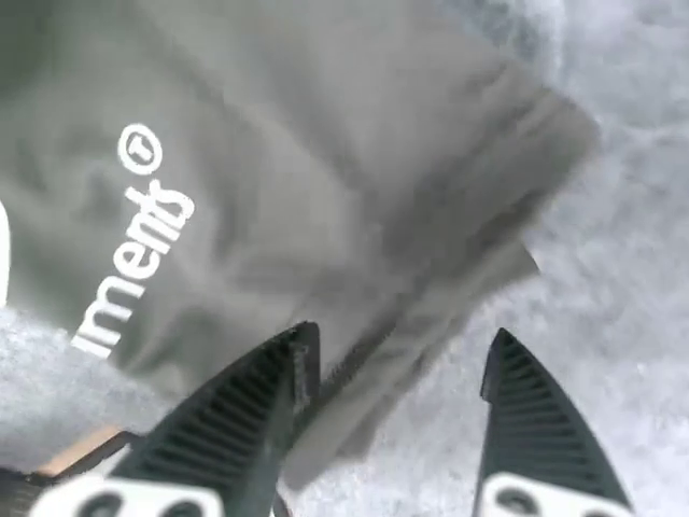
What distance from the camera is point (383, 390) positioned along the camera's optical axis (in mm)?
196

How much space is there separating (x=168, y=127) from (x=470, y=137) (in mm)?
90

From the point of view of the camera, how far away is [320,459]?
0.216 meters

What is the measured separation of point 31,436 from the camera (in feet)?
0.713

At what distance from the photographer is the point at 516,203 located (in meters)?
0.155

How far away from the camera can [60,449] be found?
0.721ft

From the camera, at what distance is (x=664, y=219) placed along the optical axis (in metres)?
0.156

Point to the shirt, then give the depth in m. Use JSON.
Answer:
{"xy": [292, 183], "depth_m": 0.154}

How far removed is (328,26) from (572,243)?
0.336 ft

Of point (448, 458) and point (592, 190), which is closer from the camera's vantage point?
point (592, 190)

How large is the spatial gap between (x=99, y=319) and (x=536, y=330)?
0.528 ft

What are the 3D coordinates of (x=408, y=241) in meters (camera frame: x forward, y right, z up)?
(0.163, 0.018, 0.006)

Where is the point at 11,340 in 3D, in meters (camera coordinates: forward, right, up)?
(0.191, -0.135, -0.032)

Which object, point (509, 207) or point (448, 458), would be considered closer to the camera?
point (509, 207)

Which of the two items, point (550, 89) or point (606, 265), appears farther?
point (606, 265)

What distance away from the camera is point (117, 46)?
5.30 inches

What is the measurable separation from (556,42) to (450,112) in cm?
3.2

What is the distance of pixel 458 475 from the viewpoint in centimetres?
21.9
